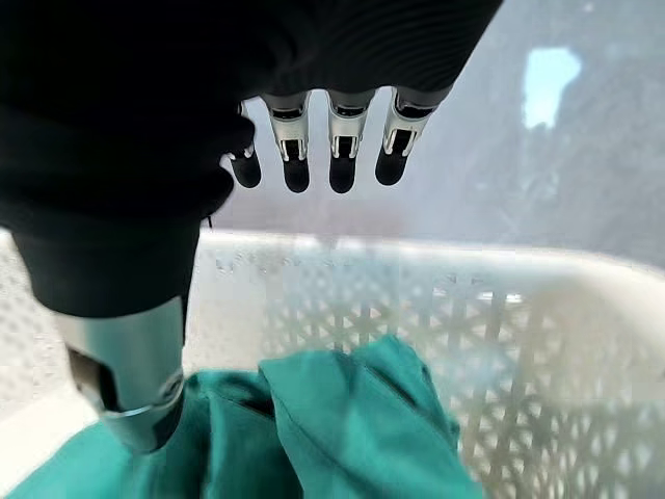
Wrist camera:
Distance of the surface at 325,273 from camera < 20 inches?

yep

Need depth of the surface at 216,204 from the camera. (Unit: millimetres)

66 millimetres

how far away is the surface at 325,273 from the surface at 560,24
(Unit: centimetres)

39.8 centimetres

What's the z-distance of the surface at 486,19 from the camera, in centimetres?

6.8 centimetres

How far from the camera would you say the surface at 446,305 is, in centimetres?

19.1 centimetres

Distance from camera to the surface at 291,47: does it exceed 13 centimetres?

nope

